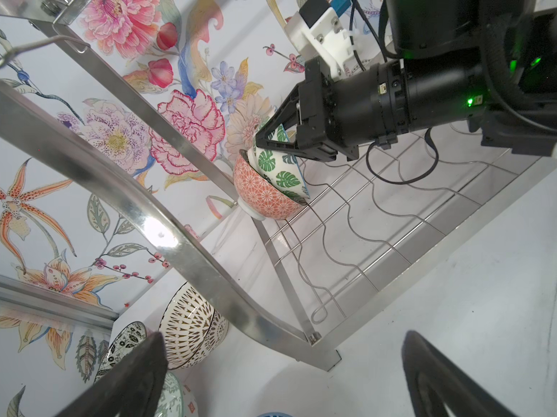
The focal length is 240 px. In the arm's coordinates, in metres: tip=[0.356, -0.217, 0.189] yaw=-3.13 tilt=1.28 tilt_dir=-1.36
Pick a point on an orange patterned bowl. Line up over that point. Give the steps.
Orange patterned bowl: at (260, 201)
Going straight down, the gripper lands at: (399, 402)
Gap right in the image ~ -0.082 m
Gap up in the image ~ 0.185 m
Image right, in the arm's axes = (cos(yaw), sin(yaw)) = (cos(-3.13), sin(-3.13)) = (-1.000, -0.012)
Image up, in the arm's axes = (-sin(yaw), cos(yaw)) = (0.012, -1.000)
Move = gap right * image right + gap up * image up = -0.082 * (-1.000, -0.012) + 0.185 * (0.012, -1.000) = (0.084, -0.184) m
Goal = tip + move = (0.356, -0.217) + (0.084, -0.184) = (0.440, -0.401) m
Length of the move = sqrt(0.084**2 + (-0.184)**2) = 0.202 m
Already lined up (within 0.02 m)? 0.202 >= 0.02, so no
